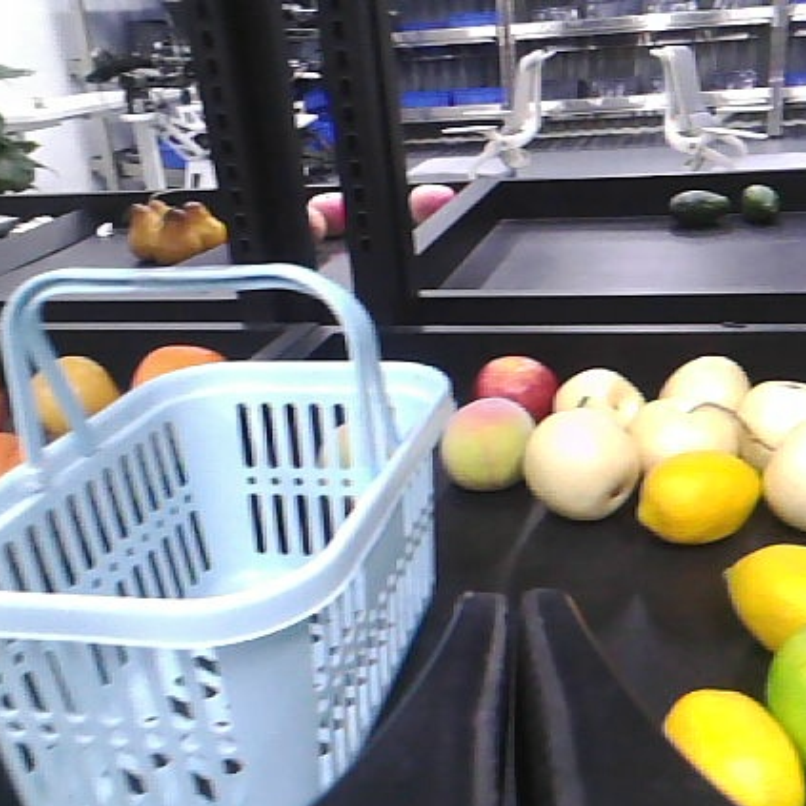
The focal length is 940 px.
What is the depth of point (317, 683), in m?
0.420
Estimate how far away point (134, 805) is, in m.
0.426
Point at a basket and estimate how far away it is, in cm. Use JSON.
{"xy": [178, 604], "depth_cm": 35.5}
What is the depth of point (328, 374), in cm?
60.2
